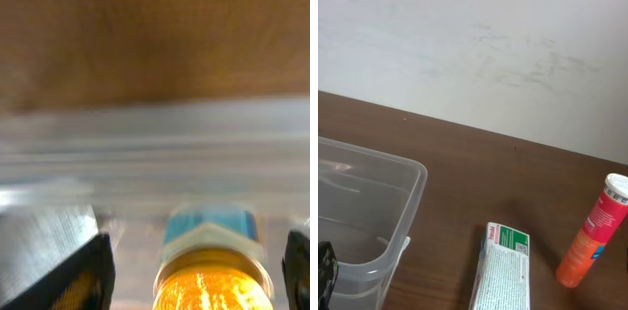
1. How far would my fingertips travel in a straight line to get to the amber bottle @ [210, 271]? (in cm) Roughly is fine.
1 cm
